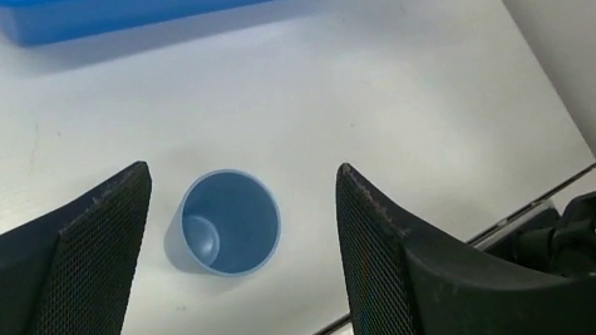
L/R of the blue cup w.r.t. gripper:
left
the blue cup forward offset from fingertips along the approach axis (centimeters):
15
